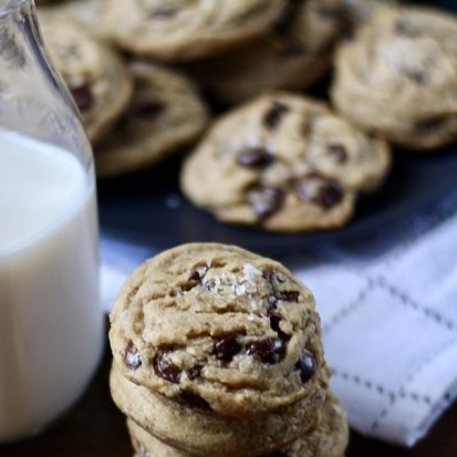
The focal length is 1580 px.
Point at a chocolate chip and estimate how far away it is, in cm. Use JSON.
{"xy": [319, 190], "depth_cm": 57.3}
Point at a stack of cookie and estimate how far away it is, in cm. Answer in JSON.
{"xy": [227, 401], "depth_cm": 41.5}
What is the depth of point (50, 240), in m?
0.463
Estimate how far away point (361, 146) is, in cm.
59.3
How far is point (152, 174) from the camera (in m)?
0.608
